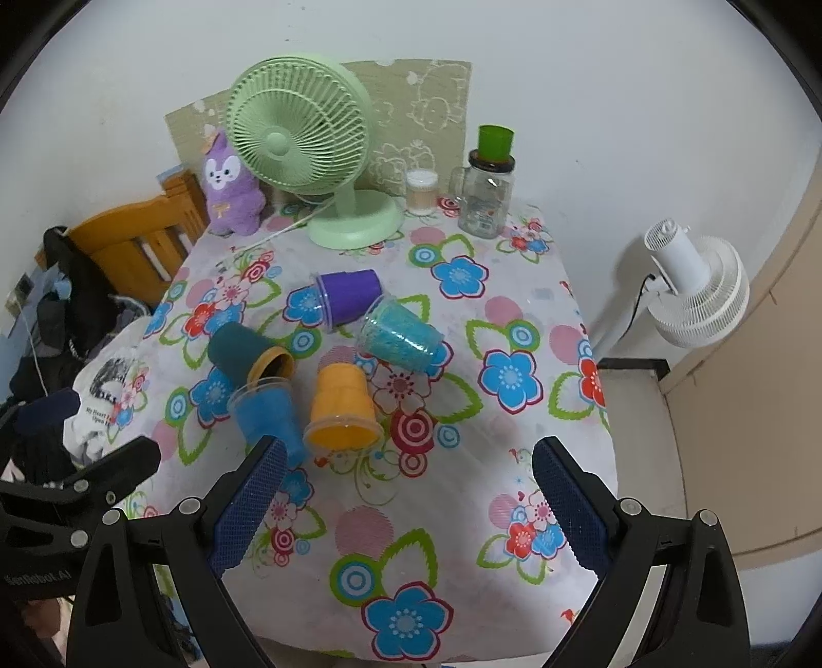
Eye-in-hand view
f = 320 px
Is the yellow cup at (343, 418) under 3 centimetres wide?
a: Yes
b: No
b

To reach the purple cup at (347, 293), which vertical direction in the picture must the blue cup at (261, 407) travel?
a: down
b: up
b

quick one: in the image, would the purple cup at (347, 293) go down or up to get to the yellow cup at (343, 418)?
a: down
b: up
a

